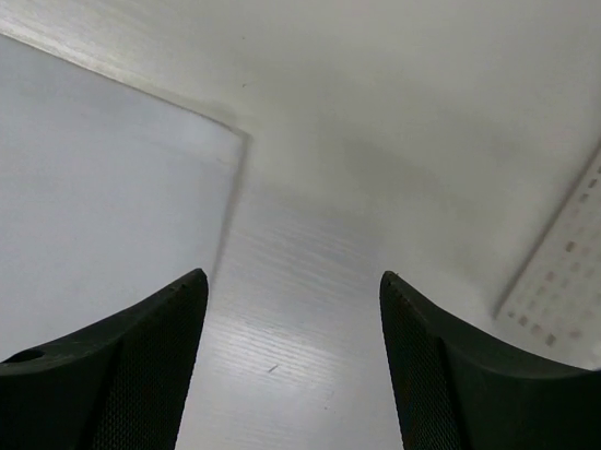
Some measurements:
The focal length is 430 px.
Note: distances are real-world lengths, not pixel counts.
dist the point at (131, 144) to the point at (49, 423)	16.8 cm
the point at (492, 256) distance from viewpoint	27.9 cm
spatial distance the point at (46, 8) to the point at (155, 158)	7.7 cm
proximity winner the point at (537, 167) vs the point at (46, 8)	the point at (46, 8)
